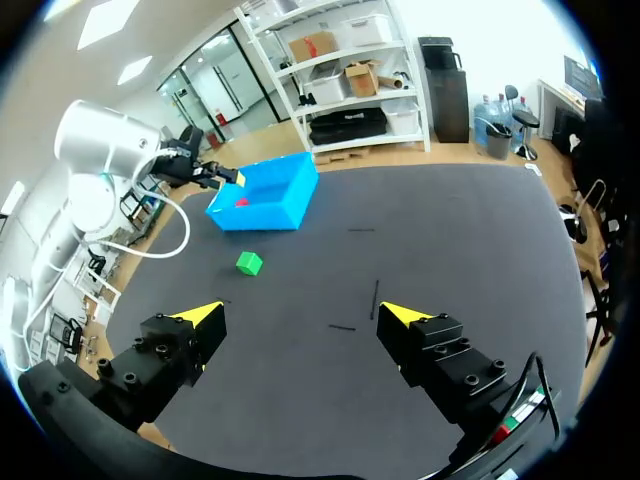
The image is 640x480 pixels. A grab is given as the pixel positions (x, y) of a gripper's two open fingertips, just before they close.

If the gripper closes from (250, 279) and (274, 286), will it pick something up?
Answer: No

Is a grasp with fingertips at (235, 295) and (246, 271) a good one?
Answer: No

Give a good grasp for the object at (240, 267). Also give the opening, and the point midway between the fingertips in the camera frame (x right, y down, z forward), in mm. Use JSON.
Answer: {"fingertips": [[245, 282], [258, 251]], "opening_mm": 68, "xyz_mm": [-104, 62, 376]}

